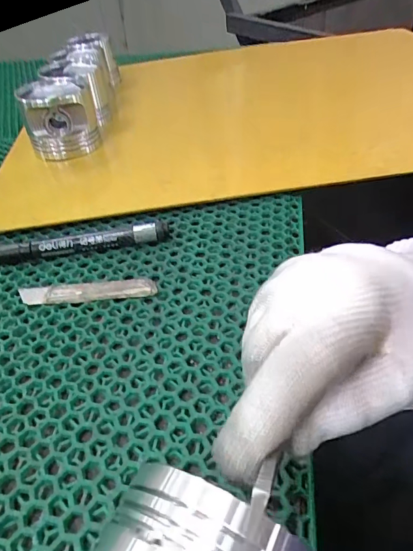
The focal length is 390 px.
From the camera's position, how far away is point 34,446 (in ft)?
0.71

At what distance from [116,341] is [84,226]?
5.44 inches

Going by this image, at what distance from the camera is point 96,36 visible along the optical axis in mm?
609

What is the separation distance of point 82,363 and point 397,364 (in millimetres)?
187

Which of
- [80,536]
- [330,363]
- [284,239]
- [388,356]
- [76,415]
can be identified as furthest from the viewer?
[284,239]

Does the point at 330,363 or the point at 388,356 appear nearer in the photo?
the point at 330,363

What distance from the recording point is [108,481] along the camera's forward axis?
20.3 cm

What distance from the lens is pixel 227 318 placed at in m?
0.27

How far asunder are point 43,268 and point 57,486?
0.18 meters

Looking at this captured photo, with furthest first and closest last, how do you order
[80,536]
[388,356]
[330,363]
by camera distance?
[80,536] > [388,356] > [330,363]

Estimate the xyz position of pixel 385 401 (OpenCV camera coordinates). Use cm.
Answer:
(6.6, 4.6, 14.4)

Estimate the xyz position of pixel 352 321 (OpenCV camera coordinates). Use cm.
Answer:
(5.1, 1.6, 13.7)

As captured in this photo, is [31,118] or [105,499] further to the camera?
[31,118]

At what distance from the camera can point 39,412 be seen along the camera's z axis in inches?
9.07

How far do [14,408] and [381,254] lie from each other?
0.22m

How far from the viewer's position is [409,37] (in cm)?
61.4

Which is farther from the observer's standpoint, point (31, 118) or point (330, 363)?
point (31, 118)

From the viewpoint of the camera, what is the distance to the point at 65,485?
20.2 cm

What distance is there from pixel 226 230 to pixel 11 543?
9.84 inches

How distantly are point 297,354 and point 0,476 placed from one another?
0.17 metres

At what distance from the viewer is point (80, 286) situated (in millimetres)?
300

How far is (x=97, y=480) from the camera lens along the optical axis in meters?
0.20

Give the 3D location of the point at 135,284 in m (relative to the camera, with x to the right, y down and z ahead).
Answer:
(-0.054, 0.007, 0.297)
